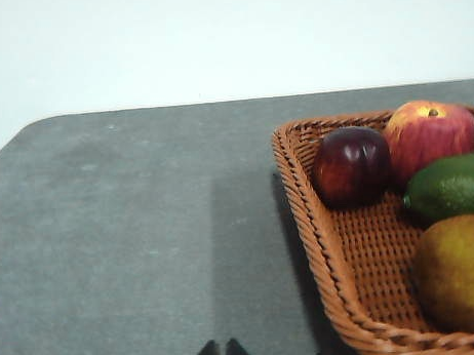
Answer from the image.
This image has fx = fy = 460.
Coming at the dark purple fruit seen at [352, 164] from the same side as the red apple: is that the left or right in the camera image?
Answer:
Right.
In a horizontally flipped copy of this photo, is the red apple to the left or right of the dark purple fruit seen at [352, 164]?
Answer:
Left.
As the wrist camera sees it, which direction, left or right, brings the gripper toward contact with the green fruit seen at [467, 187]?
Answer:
Right.
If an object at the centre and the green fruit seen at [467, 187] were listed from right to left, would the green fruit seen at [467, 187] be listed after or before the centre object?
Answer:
Before.
